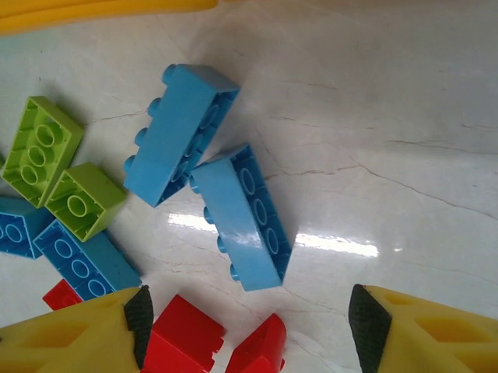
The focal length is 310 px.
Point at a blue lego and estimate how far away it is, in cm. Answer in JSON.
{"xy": [92, 266], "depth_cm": 18.7}
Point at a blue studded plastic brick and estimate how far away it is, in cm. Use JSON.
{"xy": [194, 105], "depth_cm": 12.1}
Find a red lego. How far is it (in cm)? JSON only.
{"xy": [185, 336], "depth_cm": 18.1}
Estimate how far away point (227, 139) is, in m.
0.155
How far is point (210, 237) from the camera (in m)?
0.178
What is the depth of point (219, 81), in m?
0.130
